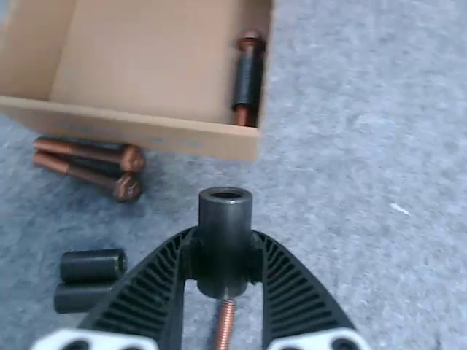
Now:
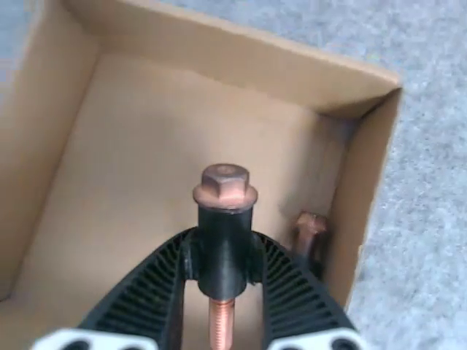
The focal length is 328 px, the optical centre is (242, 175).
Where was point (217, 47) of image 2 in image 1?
out of view
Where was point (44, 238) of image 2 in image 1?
[60, 83]
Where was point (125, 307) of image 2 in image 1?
on the gripper
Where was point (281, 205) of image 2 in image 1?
[232, 41]
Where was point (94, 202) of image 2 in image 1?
[95, 56]
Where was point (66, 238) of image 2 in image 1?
[77, 82]
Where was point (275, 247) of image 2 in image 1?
on the gripper
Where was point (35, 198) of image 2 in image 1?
[52, 49]
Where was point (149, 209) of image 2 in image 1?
[135, 56]
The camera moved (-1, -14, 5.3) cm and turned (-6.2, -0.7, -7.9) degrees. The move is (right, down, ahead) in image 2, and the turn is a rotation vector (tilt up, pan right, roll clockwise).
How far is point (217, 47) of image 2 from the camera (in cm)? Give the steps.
Same point in image 1: out of view, so can't triangulate
Depth ≈ 15.0 cm
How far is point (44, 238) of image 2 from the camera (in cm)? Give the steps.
Same point in image 1: (60, 83)
Lens distortion: small
Without the rotation = (60, 83) rotated by (6.2, 0.7, 7.9) degrees = (75, 19)
Disparity in y = 19 - 238 = -219 px
Pixels from centre = 19 - 175 = -156 px
Depth = (focal length * move down - pixels from centre * move ahead) / disparity = (328 * (-14) - (-156) * 5.3) / (-219) = (-4592 - (-826.8)) / (-219) = -3765.2 / (-219) = 17.2 cm
